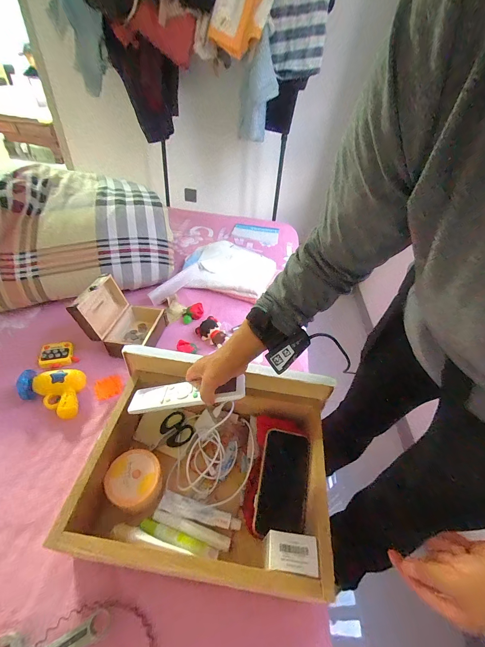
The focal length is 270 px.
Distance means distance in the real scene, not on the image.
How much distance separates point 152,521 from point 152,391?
192mm

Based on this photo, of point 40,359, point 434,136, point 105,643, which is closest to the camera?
point 434,136

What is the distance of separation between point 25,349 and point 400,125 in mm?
778

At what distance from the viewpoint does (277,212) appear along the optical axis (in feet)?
5.903

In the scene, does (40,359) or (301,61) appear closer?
(40,359)

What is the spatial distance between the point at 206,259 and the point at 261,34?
0.999m

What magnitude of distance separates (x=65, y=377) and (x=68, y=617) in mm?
365

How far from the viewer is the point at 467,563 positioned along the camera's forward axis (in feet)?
0.877

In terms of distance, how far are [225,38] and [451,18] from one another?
4.847 ft

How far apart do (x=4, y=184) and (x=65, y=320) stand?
40.6 cm

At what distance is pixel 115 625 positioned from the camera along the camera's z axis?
0.347m

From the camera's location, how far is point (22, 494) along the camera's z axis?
0.439m

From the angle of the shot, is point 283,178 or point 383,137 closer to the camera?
point 383,137

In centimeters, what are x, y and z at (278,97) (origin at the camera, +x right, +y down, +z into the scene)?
(16.4, -102.2, 122.1)

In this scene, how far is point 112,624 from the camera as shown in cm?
34.7

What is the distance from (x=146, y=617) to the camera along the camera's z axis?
0.360 metres

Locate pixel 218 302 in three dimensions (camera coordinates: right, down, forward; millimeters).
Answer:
(-72, -64, 813)

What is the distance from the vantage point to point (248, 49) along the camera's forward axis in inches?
46.43

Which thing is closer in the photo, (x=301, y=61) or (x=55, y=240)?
(x=55, y=240)

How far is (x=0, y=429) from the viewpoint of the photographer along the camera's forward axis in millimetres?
516

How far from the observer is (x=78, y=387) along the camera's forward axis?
563 millimetres

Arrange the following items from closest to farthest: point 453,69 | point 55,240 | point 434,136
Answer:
1. point 453,69
2. point 434,136
3. point 55,240

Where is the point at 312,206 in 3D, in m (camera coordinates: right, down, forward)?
(0.506, -0.849, 1.964)
